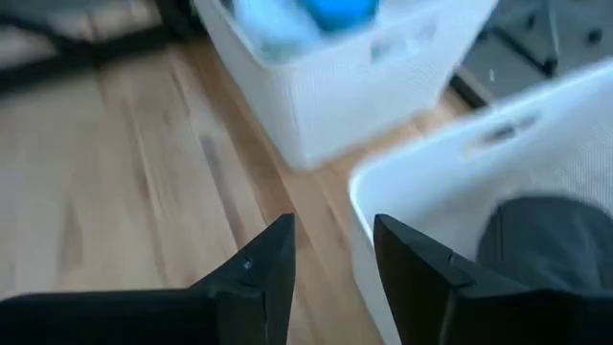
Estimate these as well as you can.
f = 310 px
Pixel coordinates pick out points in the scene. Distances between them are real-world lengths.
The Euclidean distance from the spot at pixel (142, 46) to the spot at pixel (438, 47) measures 526 mm.
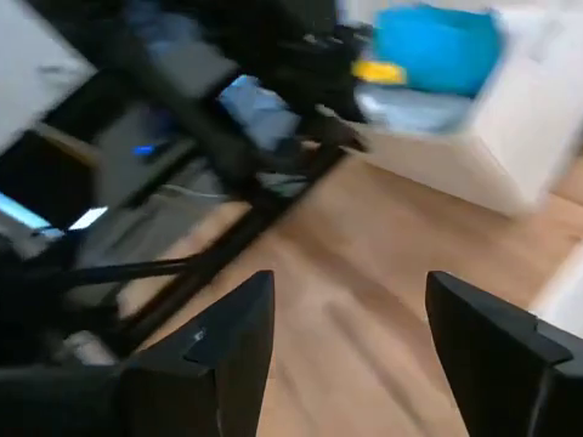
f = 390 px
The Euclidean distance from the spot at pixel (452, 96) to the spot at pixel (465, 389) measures 460 mm.
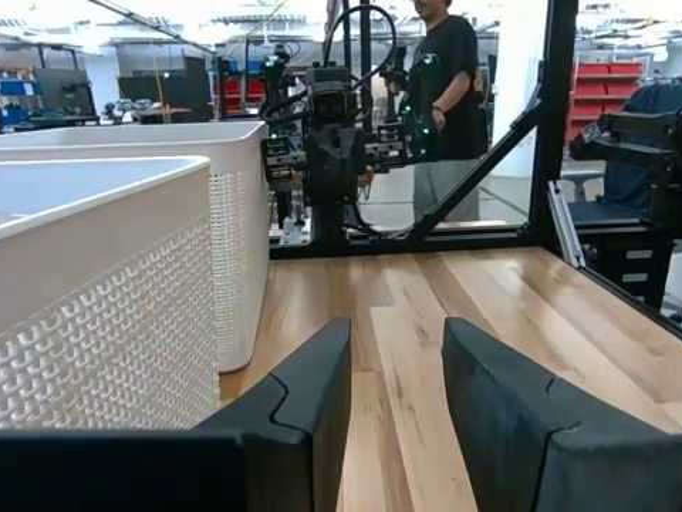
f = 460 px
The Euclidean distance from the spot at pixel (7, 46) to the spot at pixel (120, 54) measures 1043 mm.
